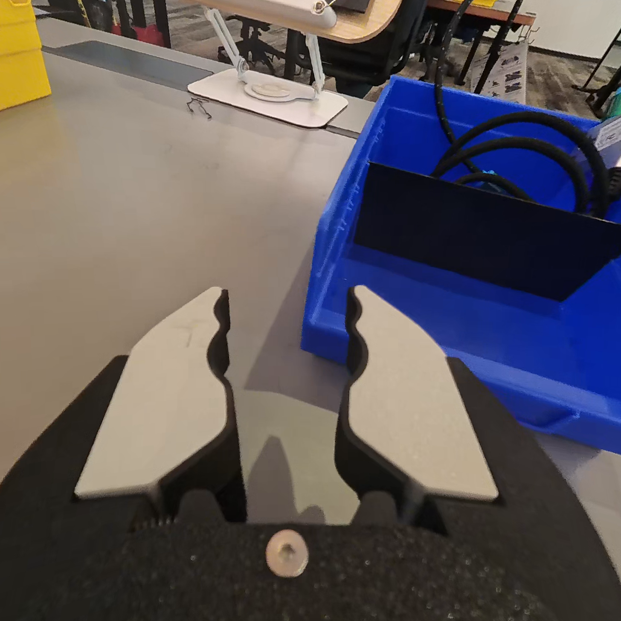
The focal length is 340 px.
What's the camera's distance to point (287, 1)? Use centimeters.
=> 37.9 cm from the camera.
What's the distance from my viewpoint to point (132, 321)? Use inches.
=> Maybe 8.9 in.
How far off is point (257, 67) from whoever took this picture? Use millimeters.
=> Estimated at 2820 mm.
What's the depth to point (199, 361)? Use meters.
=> About 0.087 m from the camera.
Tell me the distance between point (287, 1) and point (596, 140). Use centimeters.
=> About 33.6 cm.
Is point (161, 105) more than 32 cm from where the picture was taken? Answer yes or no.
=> yes
